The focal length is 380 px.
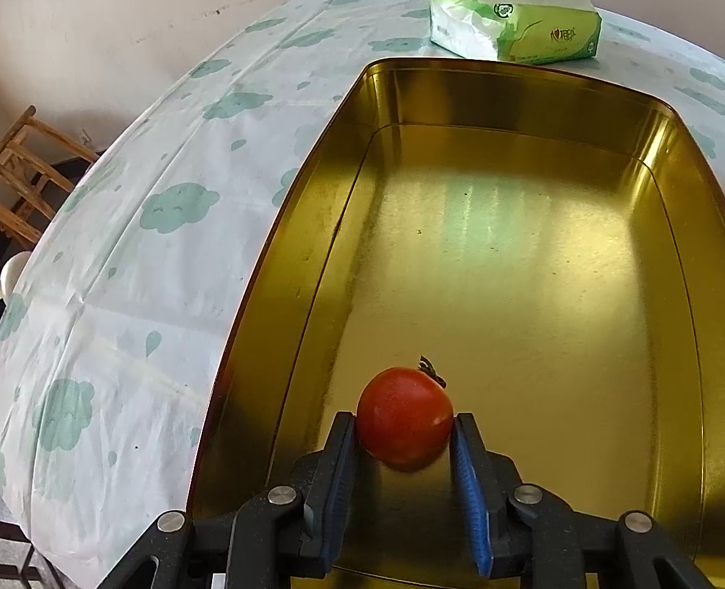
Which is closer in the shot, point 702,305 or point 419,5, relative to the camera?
point 702,305

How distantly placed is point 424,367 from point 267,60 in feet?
1.190

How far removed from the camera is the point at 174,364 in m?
0.162

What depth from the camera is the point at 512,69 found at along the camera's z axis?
0.165 meters

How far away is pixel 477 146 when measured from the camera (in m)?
0.200

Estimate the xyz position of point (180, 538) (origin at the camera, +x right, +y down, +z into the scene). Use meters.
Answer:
(-0.041, 0.050, 0.060)

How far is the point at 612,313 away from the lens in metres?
0.136

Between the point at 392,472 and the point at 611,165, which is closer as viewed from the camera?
the point at 392,472

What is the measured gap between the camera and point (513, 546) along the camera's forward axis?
0.059 metres

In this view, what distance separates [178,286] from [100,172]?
8.81 inches

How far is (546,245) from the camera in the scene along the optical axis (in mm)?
159

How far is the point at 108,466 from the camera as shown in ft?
0.461

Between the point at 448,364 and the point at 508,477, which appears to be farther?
the point at 448,364

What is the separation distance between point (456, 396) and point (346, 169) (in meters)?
0.118

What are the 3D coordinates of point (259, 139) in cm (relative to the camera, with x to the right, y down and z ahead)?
(-7.4, -11.0, 24.4)

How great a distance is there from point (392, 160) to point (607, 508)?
199 mm

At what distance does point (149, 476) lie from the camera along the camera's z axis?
135mm

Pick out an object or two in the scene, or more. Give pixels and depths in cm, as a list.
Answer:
- red tomato (405, 417): 10.6 cm
- green tissue pack (520, 14): 21.1 cm
- gold tin (528, 254): 15.8 cm
